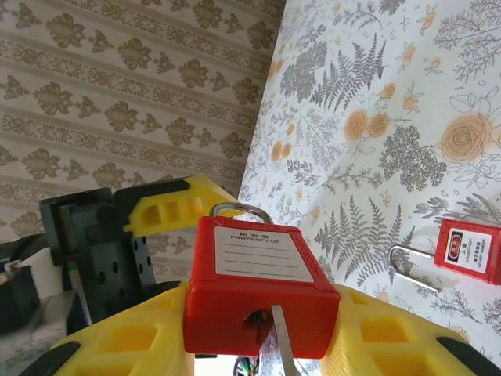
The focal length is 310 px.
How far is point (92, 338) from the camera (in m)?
0.063
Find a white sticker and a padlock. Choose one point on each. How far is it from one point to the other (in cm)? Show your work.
White sticker: pixel (246, 252), depth ~ 9.0 cm
Padlock: pixel (253, 266), depth ~ 8.3 cm
Gap across the image ~ 0.3 cm
Depth gap = 9.0 - 8.3 = 0.7 cm
Distance = sqrt(gap across the image**2 + depth gap**2) = sqrt(0.3**2 + 0.7**2) = 0.8 cm
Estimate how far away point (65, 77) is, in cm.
63.8
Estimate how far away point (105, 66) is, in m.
0.660
